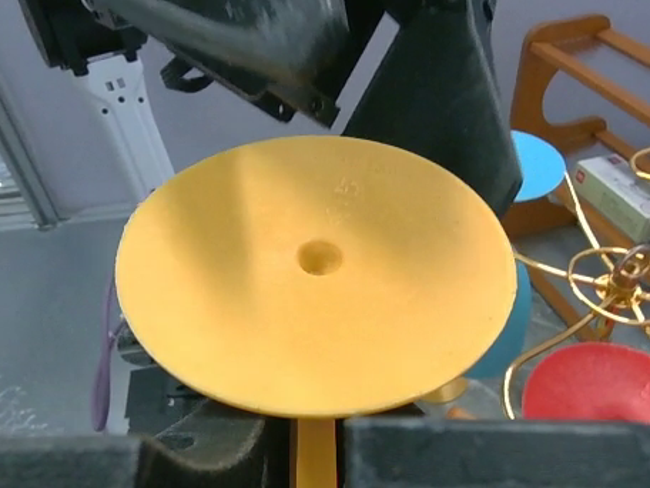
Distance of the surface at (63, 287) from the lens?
about 77.9 centimeters

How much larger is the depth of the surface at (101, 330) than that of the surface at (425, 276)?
about 61.3 centimeters

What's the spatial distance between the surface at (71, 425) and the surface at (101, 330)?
about 13.7 centimeters

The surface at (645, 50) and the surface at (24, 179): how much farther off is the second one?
about 26.5 centimeters

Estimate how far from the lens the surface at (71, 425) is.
about 61.3 centimeters

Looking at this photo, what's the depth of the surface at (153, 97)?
about 80.7 centimeters

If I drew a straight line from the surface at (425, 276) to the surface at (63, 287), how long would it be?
about 77.6 centimeters

